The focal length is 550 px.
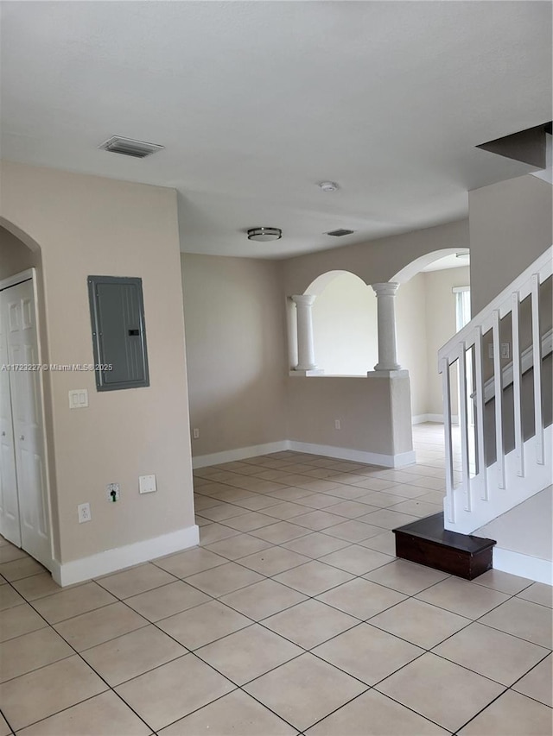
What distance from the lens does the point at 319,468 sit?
6074 mm

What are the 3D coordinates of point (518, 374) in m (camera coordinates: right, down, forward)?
(1.31, 0.04, 2.96)

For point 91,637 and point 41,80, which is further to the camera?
point 91,637

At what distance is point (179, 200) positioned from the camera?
4.02 meters

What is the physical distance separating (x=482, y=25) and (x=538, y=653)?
2531 millimetres

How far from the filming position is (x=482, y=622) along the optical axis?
104 inches

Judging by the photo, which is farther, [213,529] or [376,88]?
[213,529]

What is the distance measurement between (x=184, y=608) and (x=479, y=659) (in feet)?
4.90

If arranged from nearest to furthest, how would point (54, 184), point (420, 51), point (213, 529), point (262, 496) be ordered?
point (420, 51) → point (54, 184) → point (213, 529) → point (262, 496)

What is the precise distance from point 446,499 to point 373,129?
2176 millimetres

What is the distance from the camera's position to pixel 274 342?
715 cm

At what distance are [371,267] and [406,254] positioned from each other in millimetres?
487

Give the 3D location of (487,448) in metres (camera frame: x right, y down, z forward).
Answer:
(1.58, 0.60, 4.09)

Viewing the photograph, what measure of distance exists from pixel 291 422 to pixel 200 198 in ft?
12.6

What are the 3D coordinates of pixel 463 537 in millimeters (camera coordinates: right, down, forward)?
(1124, 1017, 3283)

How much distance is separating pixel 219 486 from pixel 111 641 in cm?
290

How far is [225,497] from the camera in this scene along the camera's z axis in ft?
16.7

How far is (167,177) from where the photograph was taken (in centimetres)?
348

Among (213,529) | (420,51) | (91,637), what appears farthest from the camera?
(213,529)

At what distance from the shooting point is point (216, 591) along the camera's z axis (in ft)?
10.3

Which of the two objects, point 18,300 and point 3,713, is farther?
point 18,300

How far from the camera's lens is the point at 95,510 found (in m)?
3.43

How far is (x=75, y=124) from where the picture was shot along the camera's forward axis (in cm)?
261
